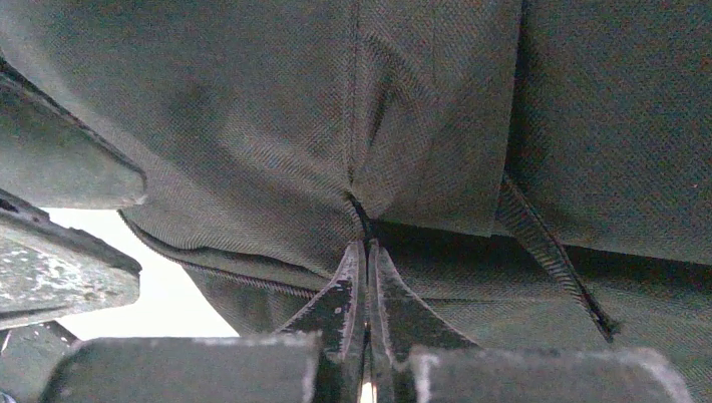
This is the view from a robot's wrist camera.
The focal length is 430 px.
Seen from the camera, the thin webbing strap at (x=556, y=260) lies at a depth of 4.5 in.
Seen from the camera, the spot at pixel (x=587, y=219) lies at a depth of 4.5 in.
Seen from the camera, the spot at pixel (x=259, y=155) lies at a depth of 6.3 in.
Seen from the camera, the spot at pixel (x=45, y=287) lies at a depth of 3.8 in.
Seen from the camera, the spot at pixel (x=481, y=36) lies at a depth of 4.1 in.
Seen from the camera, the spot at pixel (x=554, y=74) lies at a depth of 4.2 in.
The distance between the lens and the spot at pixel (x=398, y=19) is 4.5 in.
